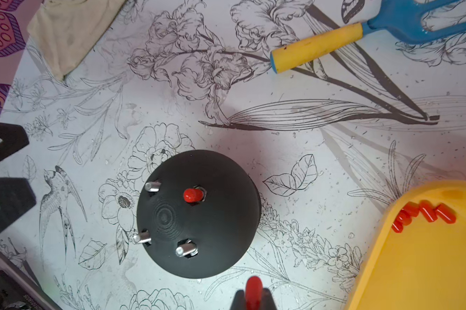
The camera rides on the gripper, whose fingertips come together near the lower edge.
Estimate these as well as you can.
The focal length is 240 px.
Input: Which is the closer one to the gripper tips, the yellow handle or the screw at 151,186? Tell me briefly.
Output: It would be the screw.
Input: hmm, the yellow tray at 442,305... left of my hand or right? Tell me briefly.
Output: Should be right.
Input: how far is the yellow tray in front of gripper along the direction its pointing
Tell me briefly.
Output: 8.9 centimeters along the approach axis.
Input: Up or down in my own frame, to aim at the yellow tray? Tell me briefly.
Output: The answer is down.
